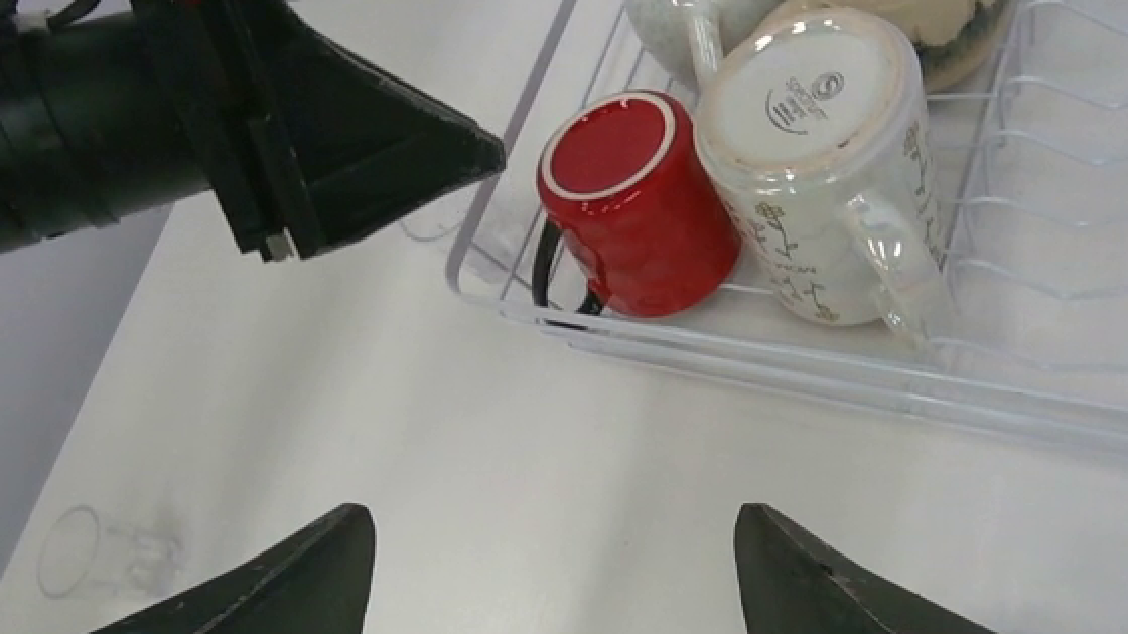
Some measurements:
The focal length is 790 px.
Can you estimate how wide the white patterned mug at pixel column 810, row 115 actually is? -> 8.4 centimeters
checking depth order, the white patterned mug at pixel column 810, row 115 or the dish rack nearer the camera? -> The white patterned mug
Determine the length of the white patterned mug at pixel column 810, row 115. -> 13.6 centimeters
